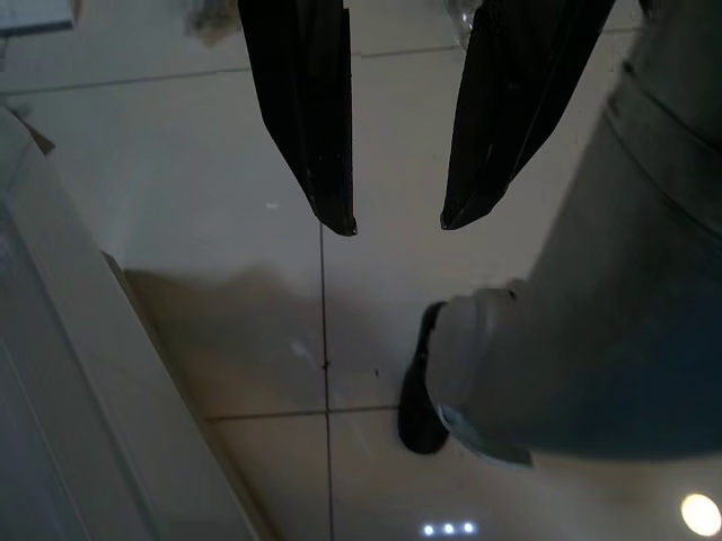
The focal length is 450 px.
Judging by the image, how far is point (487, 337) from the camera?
253 millimetres

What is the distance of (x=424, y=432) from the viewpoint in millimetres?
578

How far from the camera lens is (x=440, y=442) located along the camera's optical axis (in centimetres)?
57.5

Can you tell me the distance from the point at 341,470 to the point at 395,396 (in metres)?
0.120

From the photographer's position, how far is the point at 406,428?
58.7cm

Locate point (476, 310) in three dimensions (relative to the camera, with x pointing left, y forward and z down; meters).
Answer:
(-0.071, 0.278, 0.020)

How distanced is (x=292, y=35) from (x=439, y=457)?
589mm

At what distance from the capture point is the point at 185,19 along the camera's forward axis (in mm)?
841

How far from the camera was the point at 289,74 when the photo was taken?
68 millimetres

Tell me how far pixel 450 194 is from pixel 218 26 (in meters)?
0.899

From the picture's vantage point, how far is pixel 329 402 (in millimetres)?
608

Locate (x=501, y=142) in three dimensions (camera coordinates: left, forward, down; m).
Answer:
(-0.024, 0.077, -0.024)

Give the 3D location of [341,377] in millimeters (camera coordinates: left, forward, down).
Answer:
(28, 616, 136)

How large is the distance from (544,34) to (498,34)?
0.011 m

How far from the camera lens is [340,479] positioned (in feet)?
1.911

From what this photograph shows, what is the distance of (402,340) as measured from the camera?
622 millimetres
